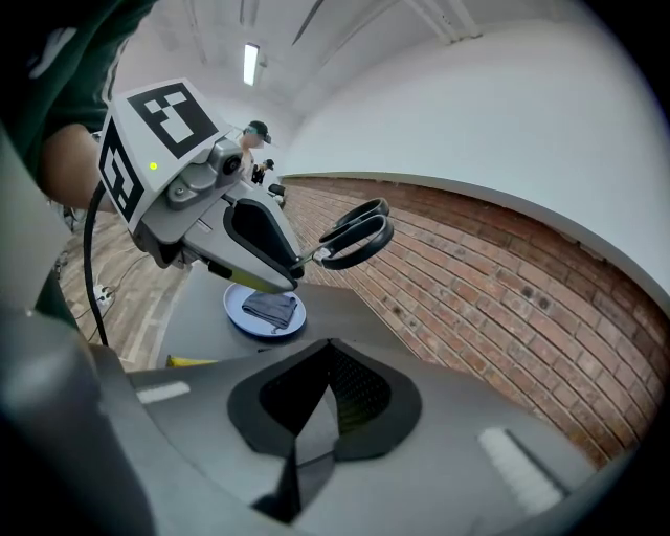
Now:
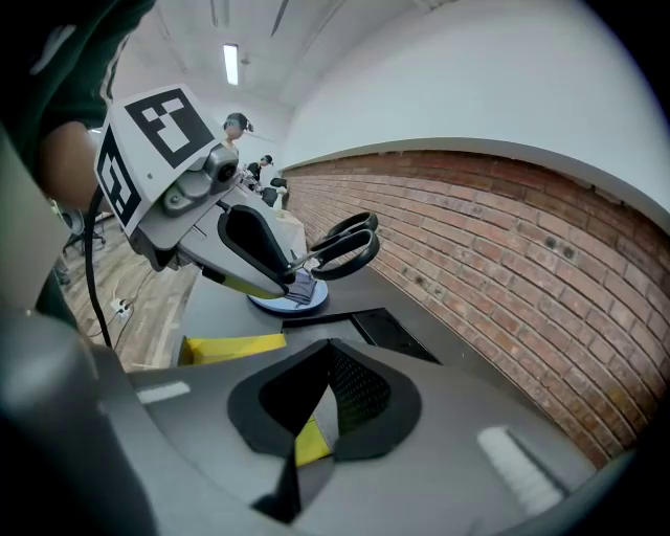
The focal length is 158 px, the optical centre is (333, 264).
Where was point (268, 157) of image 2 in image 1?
[269, 161]
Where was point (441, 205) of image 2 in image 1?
[427, 242]
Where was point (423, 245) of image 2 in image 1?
[404, 278]
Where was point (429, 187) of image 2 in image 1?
[418, 223]
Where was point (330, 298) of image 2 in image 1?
[308, 324]
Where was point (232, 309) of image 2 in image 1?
[212, 327]
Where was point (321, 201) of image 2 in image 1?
[315, 216]
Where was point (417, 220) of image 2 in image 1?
[402, 252]
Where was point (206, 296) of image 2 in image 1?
[189, 311]
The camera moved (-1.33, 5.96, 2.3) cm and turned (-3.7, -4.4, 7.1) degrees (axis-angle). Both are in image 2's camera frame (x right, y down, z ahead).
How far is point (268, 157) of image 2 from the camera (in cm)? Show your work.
In image 1: (269, 161)
Lens distortion: too large to triangulate
Estimated depth ≈ 302.2 cm
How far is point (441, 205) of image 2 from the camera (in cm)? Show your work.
In image 1: (427, 242)
Lens distortion: too large to triangulate
Estimated depth ≈ 58.8 cm
